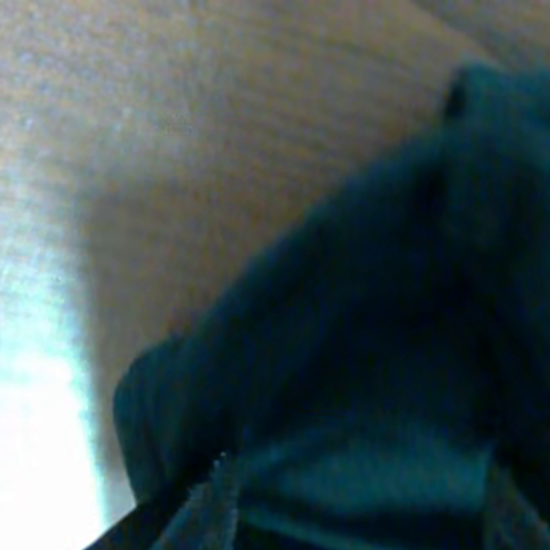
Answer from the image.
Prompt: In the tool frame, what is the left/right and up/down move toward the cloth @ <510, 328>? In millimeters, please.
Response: 33 millimeters right, 20 millimeters up

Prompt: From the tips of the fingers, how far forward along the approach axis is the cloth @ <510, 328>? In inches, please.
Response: 0.7 inches

